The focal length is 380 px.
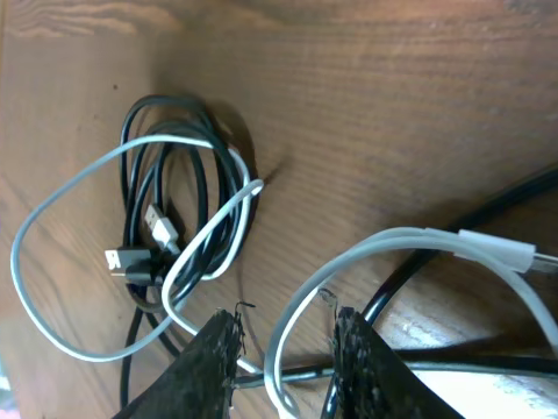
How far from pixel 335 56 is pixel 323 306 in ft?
0.295

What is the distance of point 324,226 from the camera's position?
13.7cm

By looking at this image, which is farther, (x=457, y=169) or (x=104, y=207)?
(x=104, y=207)

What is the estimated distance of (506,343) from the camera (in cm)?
9.7

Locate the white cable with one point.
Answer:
(408,238)

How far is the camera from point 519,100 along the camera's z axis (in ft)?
0.310

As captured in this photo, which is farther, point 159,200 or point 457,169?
point 159,200

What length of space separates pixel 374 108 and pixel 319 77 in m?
0.028

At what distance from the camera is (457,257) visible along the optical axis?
0.105 metres

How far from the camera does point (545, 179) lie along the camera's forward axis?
9.0 centimetres

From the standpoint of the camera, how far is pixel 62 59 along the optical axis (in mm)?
349

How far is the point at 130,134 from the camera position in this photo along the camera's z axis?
247 millimetres

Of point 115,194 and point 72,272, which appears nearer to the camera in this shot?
point 115,194

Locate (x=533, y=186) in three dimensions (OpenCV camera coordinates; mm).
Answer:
(62, -6, 91)

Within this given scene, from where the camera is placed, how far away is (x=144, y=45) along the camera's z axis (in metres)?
0.235

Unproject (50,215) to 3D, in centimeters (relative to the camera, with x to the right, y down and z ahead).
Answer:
(-22.6, 0.6, 37.0)

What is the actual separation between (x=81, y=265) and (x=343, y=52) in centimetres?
27.7

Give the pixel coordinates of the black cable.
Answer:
[131, 192]

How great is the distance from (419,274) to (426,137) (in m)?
0.040
